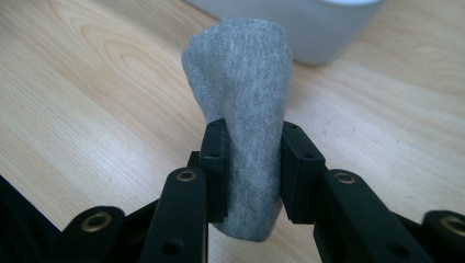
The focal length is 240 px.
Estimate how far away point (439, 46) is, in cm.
19.1
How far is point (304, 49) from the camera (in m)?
0.17
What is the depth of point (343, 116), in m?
0.18
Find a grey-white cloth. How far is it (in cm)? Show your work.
Location: (236, 56)
Opposite edges: (236, 19), (236, 238)
Size in the image = 238 - 19 = 219 px
Physical size ≈ 7.9 cm
Distance = focal length * physical size / size in the image = 240 * 7.9 / 219 = 8.7 cm
